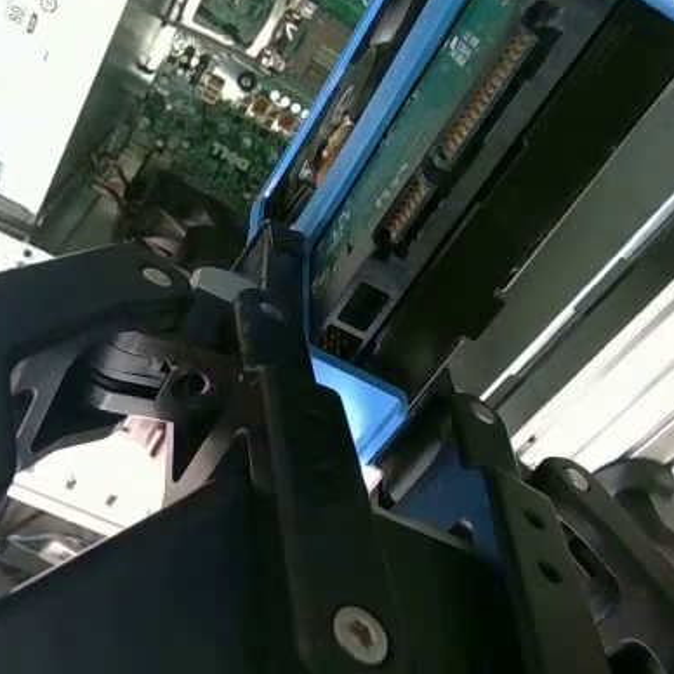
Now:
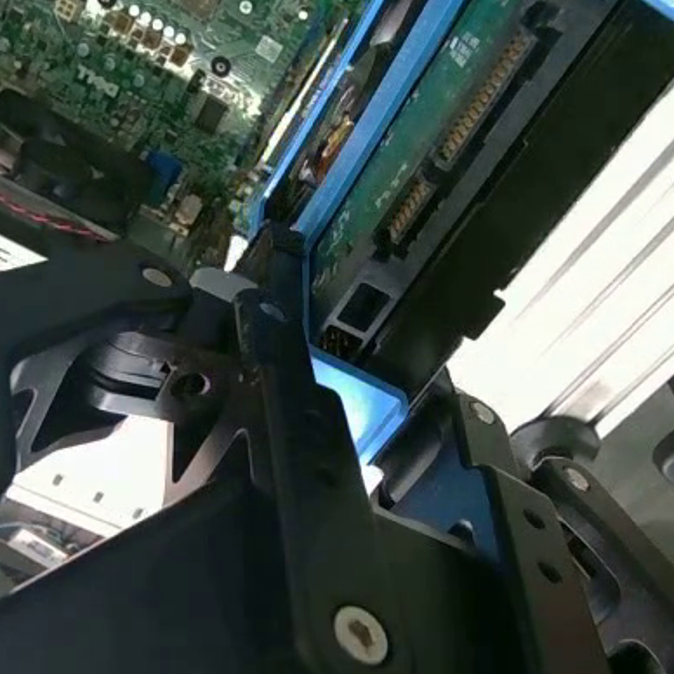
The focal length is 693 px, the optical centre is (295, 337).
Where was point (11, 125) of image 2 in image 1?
[169, 210]
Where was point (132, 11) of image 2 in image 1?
[273, 95]
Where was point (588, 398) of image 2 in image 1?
[667, 442]
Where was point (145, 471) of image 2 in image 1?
hidden
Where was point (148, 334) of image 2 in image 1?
on the gripper
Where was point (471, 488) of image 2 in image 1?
on the gripper
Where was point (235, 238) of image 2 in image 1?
hidden
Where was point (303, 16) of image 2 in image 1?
hidden
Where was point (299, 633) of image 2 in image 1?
on the gripper
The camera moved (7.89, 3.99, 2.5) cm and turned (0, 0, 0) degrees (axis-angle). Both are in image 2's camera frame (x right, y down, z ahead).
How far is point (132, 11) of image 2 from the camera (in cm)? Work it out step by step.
Same point in image 1: (273, 95)
Lens distortion: small
Corrected for the turn = (273, 95) rotated by (0, 0, 0) degrees = (273, 95)
Disparity in x = 273 - 132 = 141 px
Pixels from centre = 273 - 295 = -22 px
Depth = (focal length × move right - pixels from centre × move ahead) / disparity = (693 × 7.89 - (-22) × 2.5) / 141 = (5467.77 - (-55)) / 141 = 5522.77 / 141 = 39.2 cm
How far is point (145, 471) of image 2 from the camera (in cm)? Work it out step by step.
Same point in image 1: hidden, so can't triangulate
Estimated depth ≈ 62.4 cm
